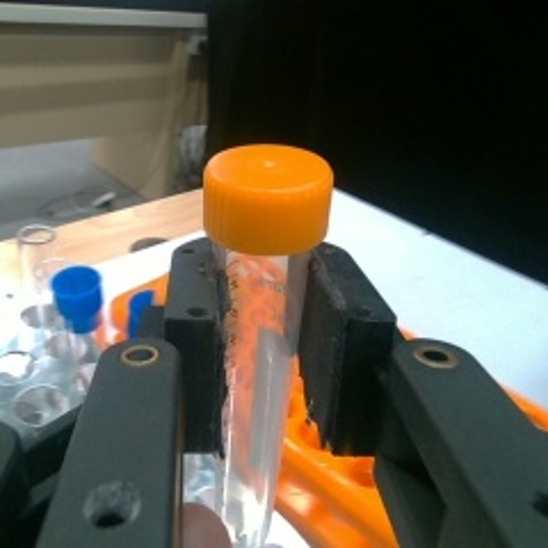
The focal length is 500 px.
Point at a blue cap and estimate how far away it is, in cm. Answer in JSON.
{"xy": [76, 281], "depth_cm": 16.1}
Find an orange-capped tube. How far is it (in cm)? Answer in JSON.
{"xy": [268, 188], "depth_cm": 8.0}
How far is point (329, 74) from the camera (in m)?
1.253
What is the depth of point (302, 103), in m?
1.348
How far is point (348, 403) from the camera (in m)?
0.081
